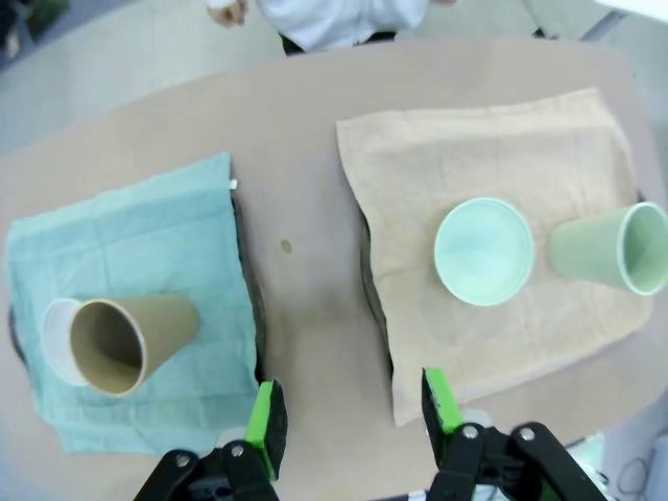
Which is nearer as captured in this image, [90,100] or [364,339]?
[364,339]

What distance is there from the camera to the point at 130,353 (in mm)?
346

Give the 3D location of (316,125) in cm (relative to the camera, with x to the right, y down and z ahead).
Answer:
(-1.3, -15.8, 43.2)

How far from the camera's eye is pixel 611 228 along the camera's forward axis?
0.29 metres

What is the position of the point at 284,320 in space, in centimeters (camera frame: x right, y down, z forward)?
(-5.0, 7.2, 43.4)

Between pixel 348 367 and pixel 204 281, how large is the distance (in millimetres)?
197

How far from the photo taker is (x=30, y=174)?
398 millimetres

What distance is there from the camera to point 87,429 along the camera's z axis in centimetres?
39.3

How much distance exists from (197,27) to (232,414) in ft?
4.43

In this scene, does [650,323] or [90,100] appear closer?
[650,323]

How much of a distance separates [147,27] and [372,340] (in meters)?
1.45

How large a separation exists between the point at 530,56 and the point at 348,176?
1.167 feet

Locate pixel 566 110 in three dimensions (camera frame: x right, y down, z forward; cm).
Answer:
(35.7, -22.2, 45.8)

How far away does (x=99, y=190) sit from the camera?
410mm

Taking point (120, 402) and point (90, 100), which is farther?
point (90, 100)

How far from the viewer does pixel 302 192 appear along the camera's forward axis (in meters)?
0.43

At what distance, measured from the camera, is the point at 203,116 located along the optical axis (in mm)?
420

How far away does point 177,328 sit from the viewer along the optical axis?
34.2cm

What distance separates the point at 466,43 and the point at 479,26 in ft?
3.77

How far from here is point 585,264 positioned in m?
0.34

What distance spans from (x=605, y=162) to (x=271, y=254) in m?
0.50
